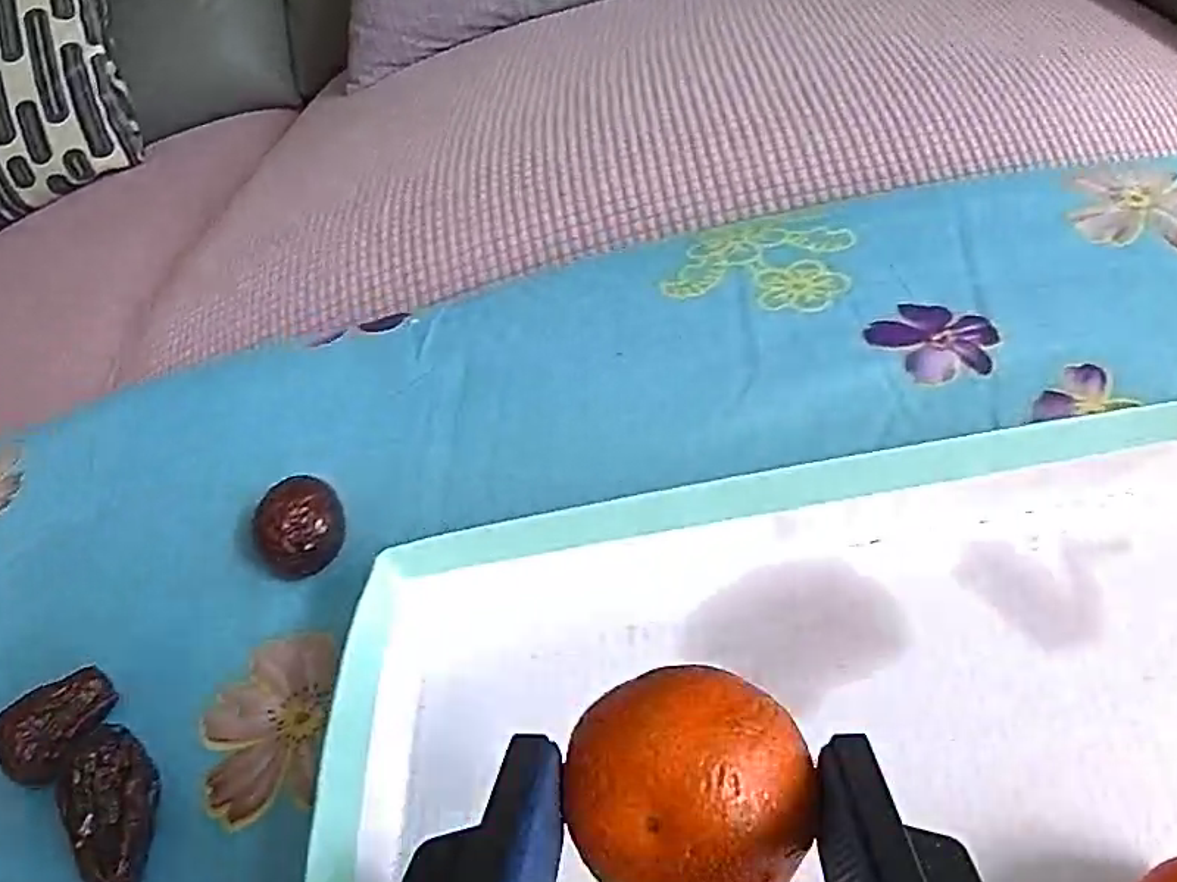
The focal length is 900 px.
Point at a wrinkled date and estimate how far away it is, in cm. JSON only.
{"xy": [34, 735], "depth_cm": 25.2}
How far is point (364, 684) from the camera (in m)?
0.229
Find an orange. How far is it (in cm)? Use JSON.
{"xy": [687, 781], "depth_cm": 10.5}
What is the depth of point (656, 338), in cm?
33.7
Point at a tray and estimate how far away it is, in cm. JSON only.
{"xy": [1113, 643], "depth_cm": 21.4}
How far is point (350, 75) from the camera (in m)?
0.667
